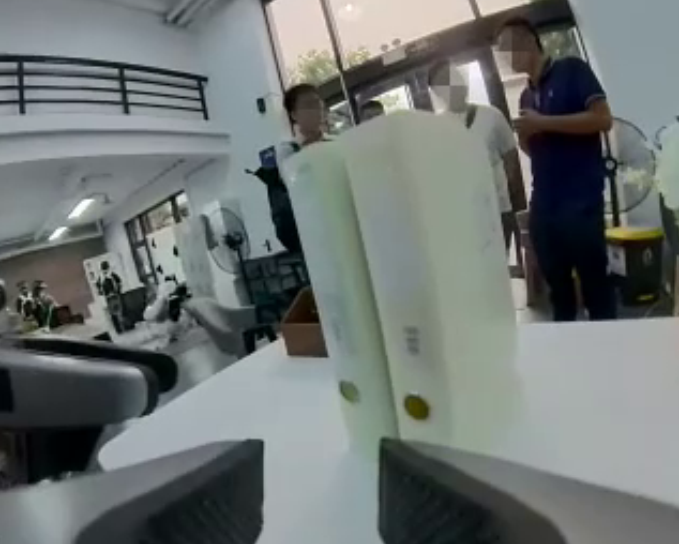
Prompt: What's the range from the camera to the surface at (405, 146), in feet? Number only.
Response: 0.7

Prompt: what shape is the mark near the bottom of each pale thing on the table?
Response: it's a small round dot.

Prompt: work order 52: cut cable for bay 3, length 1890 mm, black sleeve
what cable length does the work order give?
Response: 1890 mm

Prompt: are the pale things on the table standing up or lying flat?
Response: standing upright

Prompt: Which is the more faraway one, the surface at (41, 422) or the surface at (213, 50)?
Response: surface at (213, 50)

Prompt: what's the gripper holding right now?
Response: nothing, it looks empty

Prompt: If I'm looking through this camera, how far away is the surface at (438, 348), in feet? Number only.
Response: 0.8

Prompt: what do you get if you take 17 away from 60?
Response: 43

Prompt: For this image, determine the depth of the boxes at (408, 275). (in feet) Number only.
Response: 0.8

